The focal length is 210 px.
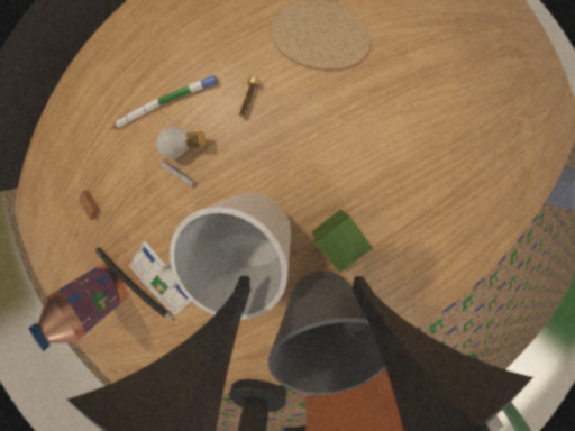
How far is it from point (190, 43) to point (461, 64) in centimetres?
31.2

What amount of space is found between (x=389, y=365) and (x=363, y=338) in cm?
9.7

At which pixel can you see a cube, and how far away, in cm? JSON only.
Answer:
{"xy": [340, 240], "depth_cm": 15.0}

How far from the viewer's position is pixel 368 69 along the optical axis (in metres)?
0.150

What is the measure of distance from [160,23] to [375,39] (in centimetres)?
25.4

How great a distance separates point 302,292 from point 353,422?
158.2cm

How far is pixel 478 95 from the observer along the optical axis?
14.2cm

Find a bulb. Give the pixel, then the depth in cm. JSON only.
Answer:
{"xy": [178, 141], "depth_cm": 14.7}

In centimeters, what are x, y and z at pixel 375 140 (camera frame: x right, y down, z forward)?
(7.9, -6.7, 16.4)

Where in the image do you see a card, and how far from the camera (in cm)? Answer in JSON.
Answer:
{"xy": [149, 277], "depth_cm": 20.2}

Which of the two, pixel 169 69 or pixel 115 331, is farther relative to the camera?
pixel 115 331

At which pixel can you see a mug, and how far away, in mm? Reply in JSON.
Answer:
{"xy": [231, 253], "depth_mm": 186}

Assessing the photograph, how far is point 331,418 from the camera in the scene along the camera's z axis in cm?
95.6

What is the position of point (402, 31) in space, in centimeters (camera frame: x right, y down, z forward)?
(12.5, -20.0, 13.5)

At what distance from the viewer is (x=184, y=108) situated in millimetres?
164

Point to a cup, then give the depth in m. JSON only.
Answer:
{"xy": [325, 346], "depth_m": 0.166}

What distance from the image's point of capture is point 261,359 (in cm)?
22.1

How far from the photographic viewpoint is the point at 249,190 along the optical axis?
0.178m

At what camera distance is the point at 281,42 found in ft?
0.472

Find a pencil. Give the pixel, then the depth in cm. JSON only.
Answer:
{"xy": [167, 99], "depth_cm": 15.4}

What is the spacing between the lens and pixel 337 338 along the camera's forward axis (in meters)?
0.171

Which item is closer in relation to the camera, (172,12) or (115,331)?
(172,12)
